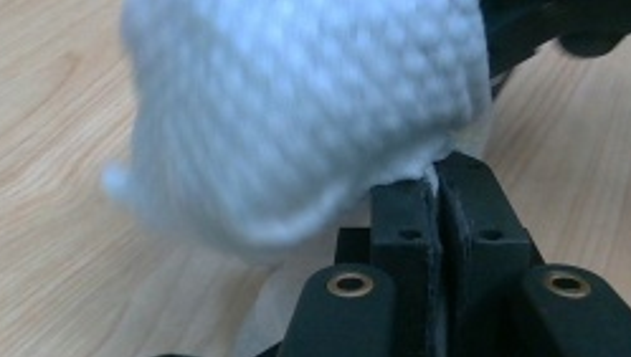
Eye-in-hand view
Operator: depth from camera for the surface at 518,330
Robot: From the viewpoint of this photo, the surface at 518,330 is 69mm away.
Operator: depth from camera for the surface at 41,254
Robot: From the viewpoint of this photo, the surface at 41,254 is 176mm away.
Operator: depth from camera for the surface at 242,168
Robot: From the viewpoint of this photo, the surface at 242,168 is 103mm away.
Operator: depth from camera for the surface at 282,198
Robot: From the viewpoint of this photo, the surface at 282,198 is 93mm away.
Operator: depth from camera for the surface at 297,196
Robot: From the viewpoint of this photo, the surface at 297,196 is 91mm away.
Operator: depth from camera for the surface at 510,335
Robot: From the viewpoint of this photo, the surface at 510,335 is 73mm away.
